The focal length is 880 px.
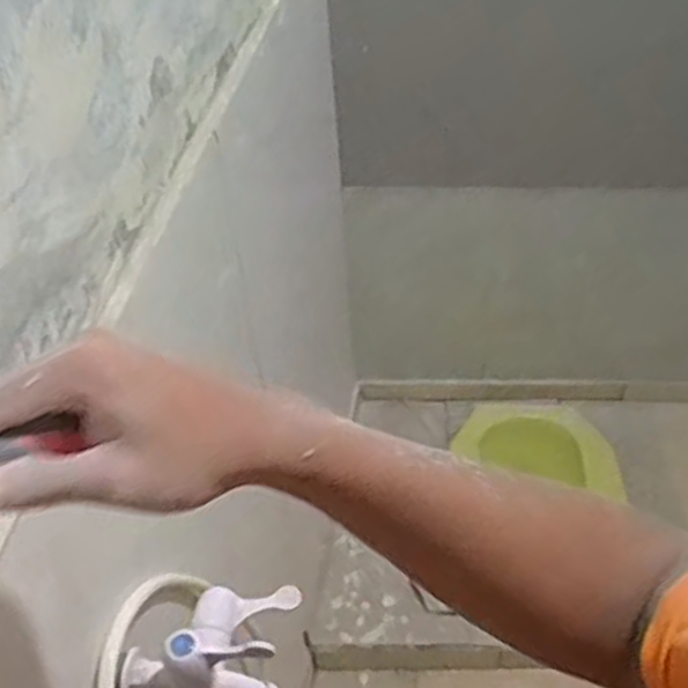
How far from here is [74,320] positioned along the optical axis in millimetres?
655

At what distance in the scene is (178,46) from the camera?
33.19 inches

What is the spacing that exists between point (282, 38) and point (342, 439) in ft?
3.573

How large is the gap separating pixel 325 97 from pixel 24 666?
112.3 centimetres

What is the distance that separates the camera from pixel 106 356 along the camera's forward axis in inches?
15.93

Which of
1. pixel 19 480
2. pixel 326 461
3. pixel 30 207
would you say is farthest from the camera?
pixel 30 207

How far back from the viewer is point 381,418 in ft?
6.255

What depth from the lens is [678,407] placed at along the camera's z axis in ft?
6.917

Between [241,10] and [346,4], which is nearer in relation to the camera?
[241,10]

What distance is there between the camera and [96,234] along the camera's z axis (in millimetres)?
685

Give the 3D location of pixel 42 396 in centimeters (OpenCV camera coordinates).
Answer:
(-13.1, 2.3, 39.2)

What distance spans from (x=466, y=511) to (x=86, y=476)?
7.10 inches

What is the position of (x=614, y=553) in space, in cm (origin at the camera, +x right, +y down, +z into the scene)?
(13.9, 10.8, 44.4)

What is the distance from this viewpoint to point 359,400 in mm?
1921

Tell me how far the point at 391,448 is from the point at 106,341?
145 millimetres

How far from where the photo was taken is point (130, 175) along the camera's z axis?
2.470 ft

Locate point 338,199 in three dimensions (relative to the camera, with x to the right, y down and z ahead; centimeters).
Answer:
(-0.9, -26.5, 163.9)

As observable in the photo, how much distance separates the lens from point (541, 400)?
1914 millimetres

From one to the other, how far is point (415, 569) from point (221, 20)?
70.3cm

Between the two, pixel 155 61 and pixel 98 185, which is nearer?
pixel 98 185

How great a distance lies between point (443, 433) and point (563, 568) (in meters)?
1.551

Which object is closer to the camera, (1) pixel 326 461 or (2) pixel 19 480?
(2) pixel 19 480

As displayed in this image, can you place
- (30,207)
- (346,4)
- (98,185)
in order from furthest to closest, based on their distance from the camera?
(346,4), (98,185), (30,207)
